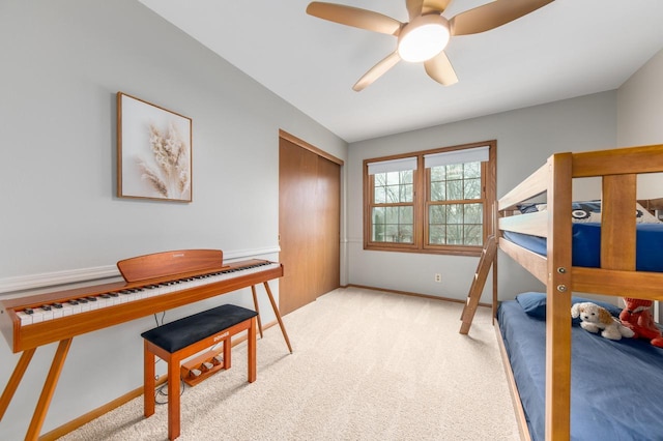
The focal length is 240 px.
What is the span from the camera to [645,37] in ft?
5.82

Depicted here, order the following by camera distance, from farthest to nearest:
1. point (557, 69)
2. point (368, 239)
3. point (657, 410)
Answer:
point (368, 239) > point (557, 69) > point (657, 410)

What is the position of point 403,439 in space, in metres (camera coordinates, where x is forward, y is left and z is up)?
(1.23, -0.37, -1.11)

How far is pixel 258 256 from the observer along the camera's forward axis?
2.41 metres

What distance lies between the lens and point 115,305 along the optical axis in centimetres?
109

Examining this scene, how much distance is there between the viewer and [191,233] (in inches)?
71.9

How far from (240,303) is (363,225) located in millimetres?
2331

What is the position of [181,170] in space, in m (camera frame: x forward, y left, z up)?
(1.73, 1.07, 0.36)

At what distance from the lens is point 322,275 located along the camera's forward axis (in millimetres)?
3590

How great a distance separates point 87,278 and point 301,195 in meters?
2.16

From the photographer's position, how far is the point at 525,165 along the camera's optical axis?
9.49 ft

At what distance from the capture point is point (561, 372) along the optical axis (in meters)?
0.81

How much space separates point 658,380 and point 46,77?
326 cm

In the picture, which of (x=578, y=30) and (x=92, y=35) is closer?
(x=92, y=35)

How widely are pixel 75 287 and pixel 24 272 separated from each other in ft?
0.67

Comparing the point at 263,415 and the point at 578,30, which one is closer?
the point at 263,415

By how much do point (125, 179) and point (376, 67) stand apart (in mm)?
1773

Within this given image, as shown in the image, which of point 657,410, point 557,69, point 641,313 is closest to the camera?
point 657,410

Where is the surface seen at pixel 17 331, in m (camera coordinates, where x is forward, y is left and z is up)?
(0.85, 1.11, -0.39)

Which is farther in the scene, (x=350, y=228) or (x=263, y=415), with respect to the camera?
(x=350, y=228)

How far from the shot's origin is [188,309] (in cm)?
180

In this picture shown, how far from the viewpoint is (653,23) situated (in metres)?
1.64

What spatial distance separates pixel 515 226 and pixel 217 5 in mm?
2255
